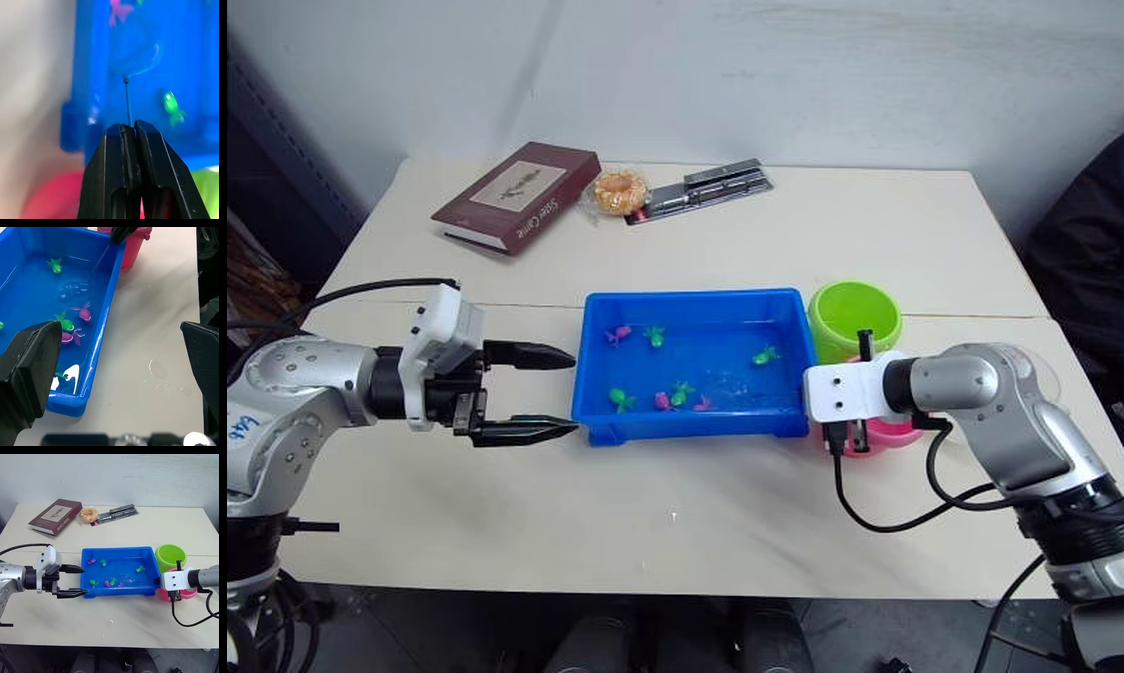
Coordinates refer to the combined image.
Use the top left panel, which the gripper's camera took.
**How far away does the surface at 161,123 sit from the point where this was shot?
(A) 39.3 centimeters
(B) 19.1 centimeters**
B

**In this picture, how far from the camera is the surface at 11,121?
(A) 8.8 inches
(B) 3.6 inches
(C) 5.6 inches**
C

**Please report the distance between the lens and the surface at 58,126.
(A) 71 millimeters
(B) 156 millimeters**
B

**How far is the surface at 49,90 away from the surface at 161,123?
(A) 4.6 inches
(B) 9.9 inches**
A

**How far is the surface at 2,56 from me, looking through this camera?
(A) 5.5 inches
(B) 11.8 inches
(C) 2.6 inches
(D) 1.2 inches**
A

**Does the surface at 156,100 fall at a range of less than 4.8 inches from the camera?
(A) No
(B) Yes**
A

